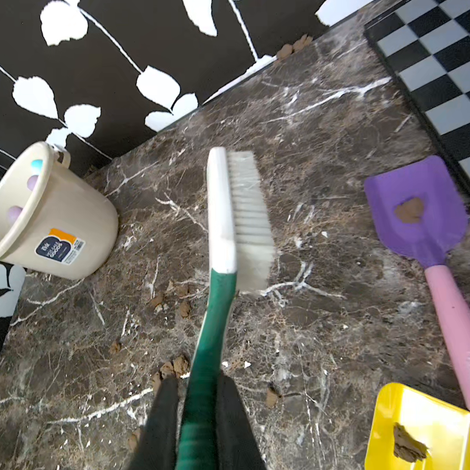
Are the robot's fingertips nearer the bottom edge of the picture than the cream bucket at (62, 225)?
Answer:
Yes.
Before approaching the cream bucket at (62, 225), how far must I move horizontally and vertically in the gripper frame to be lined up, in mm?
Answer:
Left by 219 mm, down by 128 mm.
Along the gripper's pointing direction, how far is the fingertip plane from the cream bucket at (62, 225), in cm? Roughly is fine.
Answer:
About 36 cm.
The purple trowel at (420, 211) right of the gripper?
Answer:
Yes.
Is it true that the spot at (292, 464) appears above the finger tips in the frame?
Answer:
No.
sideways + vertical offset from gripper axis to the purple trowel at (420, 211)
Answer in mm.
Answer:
Right by 209 mm, down by 24 mm.
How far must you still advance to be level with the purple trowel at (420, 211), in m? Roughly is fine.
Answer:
About 0.18 m.
